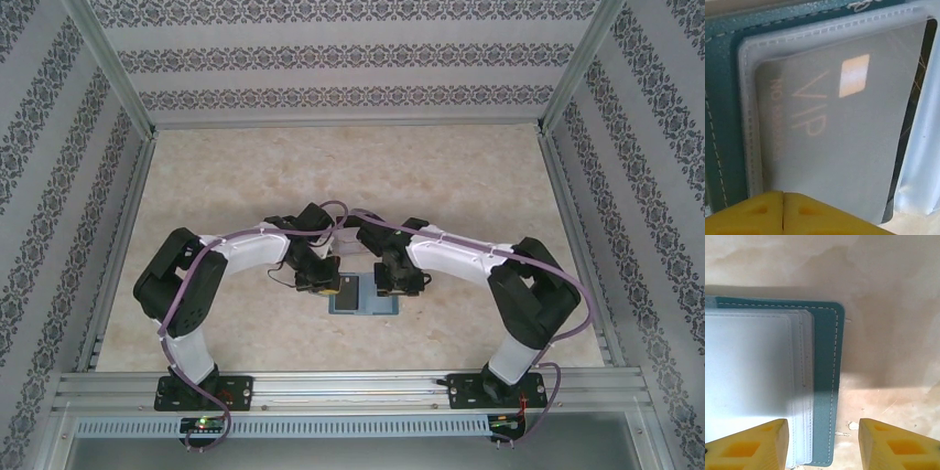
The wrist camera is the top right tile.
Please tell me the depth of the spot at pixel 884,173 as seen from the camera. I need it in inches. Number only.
5
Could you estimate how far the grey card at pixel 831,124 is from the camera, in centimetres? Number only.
10
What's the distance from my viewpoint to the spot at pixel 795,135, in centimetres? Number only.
9
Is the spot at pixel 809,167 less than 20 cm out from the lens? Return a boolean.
True
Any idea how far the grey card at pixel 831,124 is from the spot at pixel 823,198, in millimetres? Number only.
29
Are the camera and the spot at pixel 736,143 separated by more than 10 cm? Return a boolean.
False
